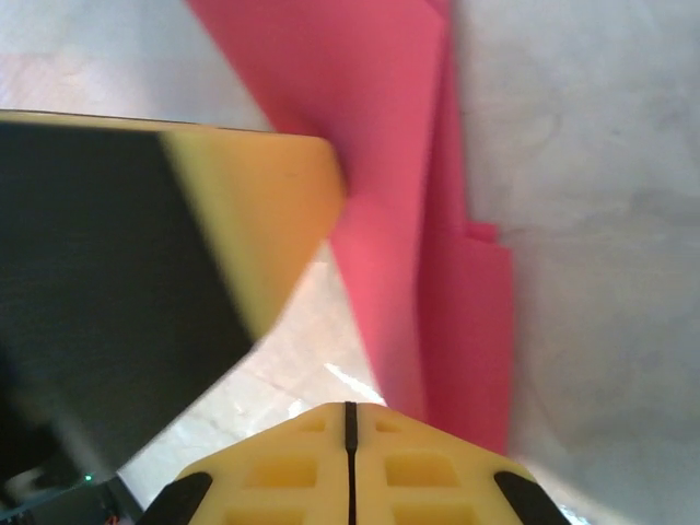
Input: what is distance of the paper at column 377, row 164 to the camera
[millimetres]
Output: About 86 mm.
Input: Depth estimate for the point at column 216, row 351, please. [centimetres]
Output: About 6.9 cm.
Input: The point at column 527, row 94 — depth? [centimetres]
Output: About 6.6 cm.
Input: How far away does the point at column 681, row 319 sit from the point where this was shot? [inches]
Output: About 2.4 in.
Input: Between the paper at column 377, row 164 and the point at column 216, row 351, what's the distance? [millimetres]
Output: About 47 mm.
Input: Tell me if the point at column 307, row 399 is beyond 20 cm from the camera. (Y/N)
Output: N.
